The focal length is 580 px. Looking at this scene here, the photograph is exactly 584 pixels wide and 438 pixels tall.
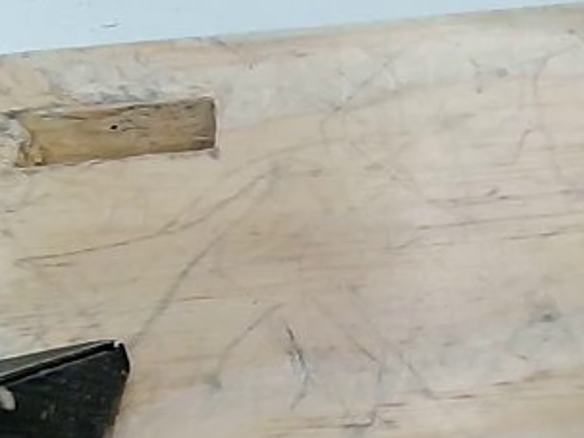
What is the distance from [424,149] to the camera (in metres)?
0.114

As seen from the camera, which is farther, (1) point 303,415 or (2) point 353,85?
(2) point 353,85

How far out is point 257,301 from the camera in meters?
0.103

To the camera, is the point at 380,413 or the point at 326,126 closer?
the point at 380,413

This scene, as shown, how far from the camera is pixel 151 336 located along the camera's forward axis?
10.3 cm

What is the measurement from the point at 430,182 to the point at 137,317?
0.188 feet

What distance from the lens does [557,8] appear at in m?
0.125

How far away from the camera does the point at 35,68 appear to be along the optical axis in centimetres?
13.8

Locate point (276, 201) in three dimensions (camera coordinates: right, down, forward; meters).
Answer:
(-0.003, -0.003, 0.113)

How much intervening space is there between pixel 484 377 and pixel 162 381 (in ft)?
0.173

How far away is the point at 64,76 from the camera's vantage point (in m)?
0.136

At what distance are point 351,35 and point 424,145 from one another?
0.102 feet

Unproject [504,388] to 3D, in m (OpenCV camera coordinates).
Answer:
(0.034, 0.027, 0.088)

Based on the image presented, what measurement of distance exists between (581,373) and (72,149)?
4.07 inches

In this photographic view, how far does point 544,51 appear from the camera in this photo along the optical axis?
12.1 cm

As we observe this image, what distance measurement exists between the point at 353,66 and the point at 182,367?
0.226 feet

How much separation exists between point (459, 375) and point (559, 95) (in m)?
0.062

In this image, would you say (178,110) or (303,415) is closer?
(303,415)

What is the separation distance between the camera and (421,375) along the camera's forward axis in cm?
9.1

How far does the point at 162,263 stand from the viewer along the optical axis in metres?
0.110

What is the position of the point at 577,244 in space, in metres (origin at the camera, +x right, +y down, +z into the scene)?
(0.051, 0.004, 0.099)
